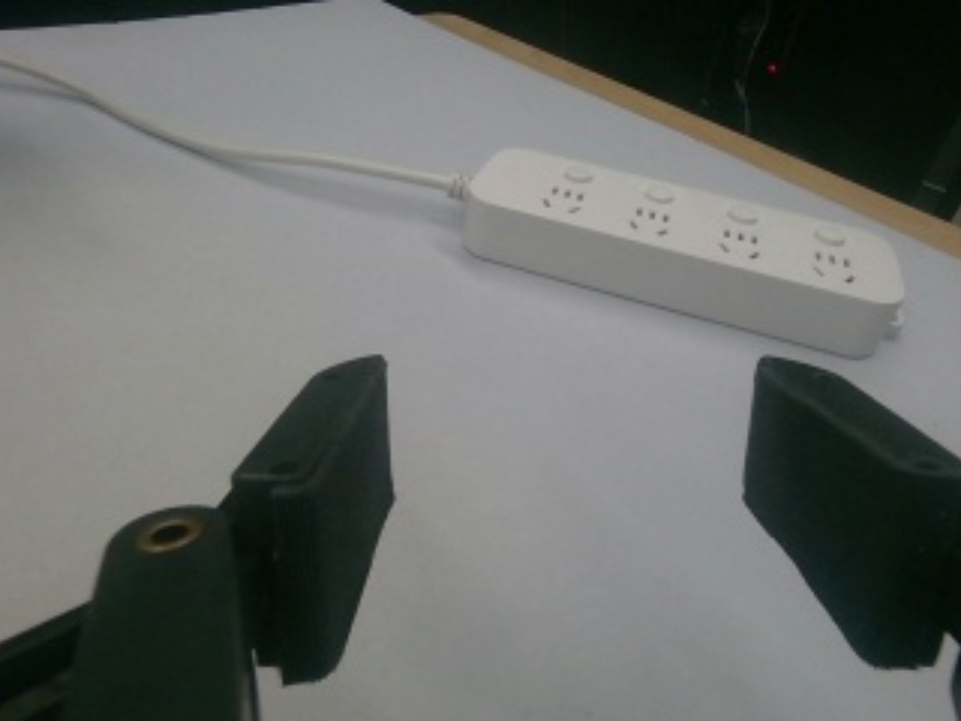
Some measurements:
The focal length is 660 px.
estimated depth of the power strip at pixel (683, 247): 288 millimeters
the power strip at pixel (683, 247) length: 190 millimeters
